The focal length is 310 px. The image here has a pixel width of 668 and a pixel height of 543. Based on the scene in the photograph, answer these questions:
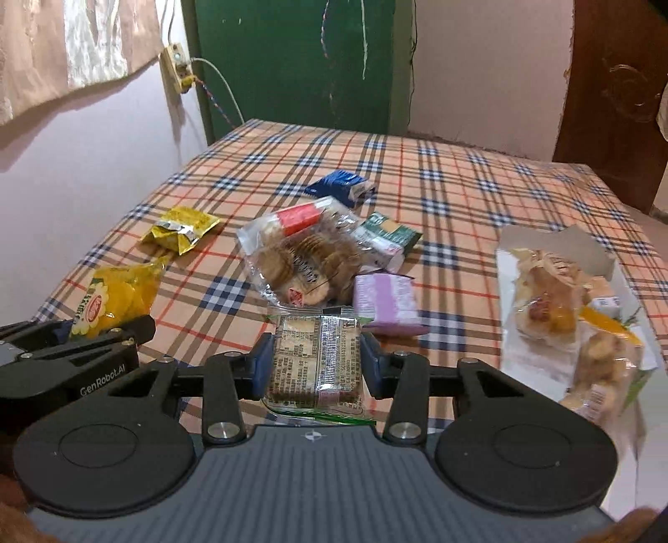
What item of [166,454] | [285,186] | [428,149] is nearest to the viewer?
[166,454]

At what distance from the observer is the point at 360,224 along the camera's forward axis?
316 mm

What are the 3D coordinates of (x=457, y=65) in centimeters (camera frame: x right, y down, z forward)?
(68.2, -94.7, 114.9)

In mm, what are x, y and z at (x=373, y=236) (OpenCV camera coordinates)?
(56, -26, 298)

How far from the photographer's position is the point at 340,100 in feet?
2.397

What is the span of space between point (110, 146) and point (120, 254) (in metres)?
0.487

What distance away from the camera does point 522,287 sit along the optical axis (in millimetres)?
242

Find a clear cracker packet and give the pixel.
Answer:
[315, 359]

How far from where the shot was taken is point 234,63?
748 millimetres

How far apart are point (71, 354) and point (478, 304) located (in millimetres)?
306

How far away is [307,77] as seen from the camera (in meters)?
0.715

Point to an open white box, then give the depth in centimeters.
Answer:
[555,242], 27.6 centimeters

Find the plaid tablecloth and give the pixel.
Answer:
[459, 188]

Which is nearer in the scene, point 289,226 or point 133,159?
point 289,226

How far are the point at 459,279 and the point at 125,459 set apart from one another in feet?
0.980

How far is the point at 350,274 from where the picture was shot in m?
0.260

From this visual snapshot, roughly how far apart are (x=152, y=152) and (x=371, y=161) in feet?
2.091

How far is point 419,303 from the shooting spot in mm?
263

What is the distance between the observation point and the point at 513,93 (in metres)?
1.134

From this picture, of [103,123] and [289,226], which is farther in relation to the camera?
[103,123]
